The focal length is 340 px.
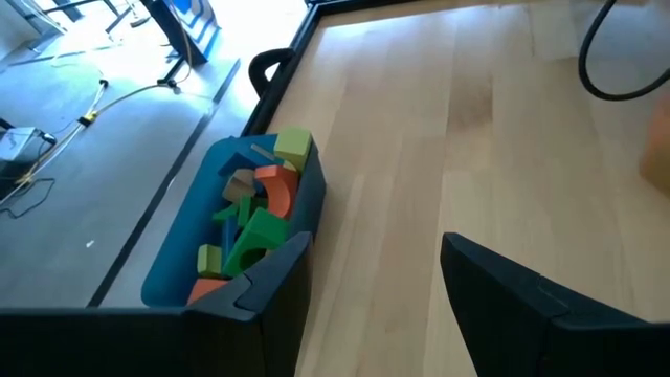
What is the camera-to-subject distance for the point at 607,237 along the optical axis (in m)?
0.268

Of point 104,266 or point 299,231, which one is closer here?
point 299,231

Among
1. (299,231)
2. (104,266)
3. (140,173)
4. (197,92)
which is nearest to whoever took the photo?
(299,231)

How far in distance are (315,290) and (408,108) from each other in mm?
246

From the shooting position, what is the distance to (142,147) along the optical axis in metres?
2.217

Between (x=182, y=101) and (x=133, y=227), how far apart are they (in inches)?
41.50

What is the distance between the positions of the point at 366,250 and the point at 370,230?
0.070 ft

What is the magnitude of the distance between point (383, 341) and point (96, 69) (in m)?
3.960

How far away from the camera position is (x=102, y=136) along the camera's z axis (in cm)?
243.9

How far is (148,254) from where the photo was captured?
1.644 meters

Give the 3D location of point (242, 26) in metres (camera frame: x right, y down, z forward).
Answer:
(-0.815, -1.406, 2.868)

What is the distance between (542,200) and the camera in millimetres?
301

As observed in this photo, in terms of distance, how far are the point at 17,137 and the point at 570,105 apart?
3.386 m

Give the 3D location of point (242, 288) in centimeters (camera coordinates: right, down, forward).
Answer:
(-1.9, 1.9, 6.8)

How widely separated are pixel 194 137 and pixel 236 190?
1970 mm

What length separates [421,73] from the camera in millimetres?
450

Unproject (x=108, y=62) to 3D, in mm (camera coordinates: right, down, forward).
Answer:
(-2204, -1243, 3216)

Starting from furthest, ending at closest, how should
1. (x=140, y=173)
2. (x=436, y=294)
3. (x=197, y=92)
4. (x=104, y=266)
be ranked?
(x=197, y=92) > (x=140, y=173) > (x=104, y=266) > (x=436, y=294)

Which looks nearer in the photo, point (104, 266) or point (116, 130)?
point (104, 266)

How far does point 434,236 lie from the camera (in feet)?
1.021

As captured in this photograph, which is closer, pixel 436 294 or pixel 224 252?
pixel 436 294

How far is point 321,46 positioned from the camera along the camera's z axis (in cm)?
56.1

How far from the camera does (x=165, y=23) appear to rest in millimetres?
2504
